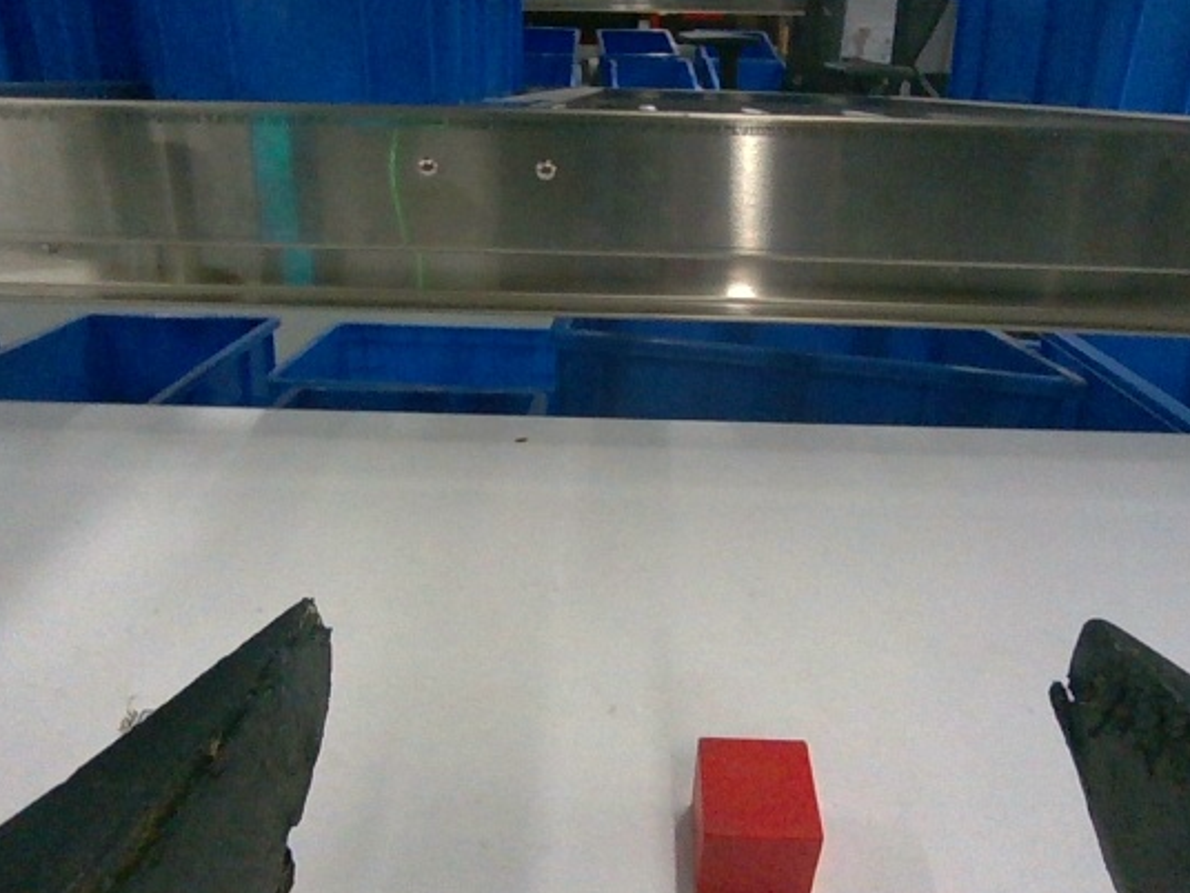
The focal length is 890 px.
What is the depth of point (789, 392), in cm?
79.7
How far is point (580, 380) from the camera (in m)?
0.79
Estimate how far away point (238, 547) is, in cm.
41.8
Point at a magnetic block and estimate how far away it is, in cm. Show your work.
Location: (758, 818)
Edge pixels: (693, 823), (822, 823)
Apparent size = 822 − 693 = 129 px
Real size ≈ 3.8 cm
Distance = focal length × real size ÷ apparent size = 890 × 3.8 ÷ 129 = 26.2 cm
